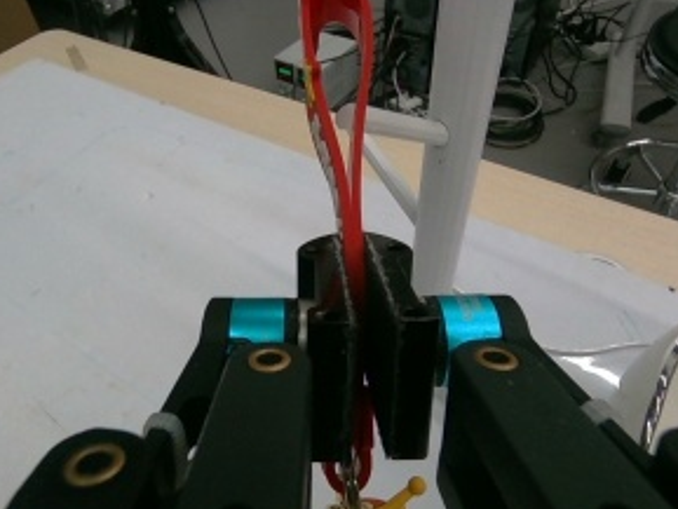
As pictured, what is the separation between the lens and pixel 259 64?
1.652 metres

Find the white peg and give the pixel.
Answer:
(395,125)

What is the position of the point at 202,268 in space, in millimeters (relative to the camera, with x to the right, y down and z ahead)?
(-84, 9, 310)

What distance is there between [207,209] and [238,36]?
165.4 cm

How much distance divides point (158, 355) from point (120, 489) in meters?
0.236

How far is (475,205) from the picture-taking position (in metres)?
0.360

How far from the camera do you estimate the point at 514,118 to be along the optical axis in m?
1.404

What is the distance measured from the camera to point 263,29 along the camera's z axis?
1822 millimetres

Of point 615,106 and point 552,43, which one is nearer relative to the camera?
point 615,106

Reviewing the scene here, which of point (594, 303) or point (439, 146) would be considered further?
point (594, 303)

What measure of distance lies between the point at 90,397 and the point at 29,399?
3.3 centimetres

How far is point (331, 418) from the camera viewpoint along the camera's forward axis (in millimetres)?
82

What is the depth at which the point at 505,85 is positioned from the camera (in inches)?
59.17

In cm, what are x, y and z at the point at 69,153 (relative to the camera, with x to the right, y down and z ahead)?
(-21.8, -8.1, 39.4)

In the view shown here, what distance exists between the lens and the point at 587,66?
1.605 metres

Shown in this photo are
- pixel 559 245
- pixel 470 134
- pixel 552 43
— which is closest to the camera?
pixel 470 134

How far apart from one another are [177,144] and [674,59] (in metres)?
0.818

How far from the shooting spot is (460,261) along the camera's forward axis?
307 millimetres
